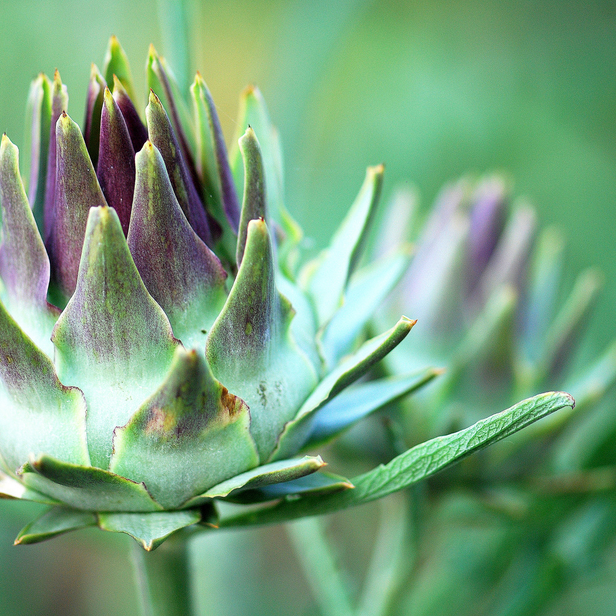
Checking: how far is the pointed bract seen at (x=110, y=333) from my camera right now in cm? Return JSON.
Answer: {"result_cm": 21.9}
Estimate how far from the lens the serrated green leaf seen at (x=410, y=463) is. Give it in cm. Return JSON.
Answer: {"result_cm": 21.7}
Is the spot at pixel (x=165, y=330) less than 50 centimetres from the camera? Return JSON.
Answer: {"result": true}
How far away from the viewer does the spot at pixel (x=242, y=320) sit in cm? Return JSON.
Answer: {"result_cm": 22.1}
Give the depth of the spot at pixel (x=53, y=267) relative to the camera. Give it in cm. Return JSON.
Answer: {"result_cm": 23.1}
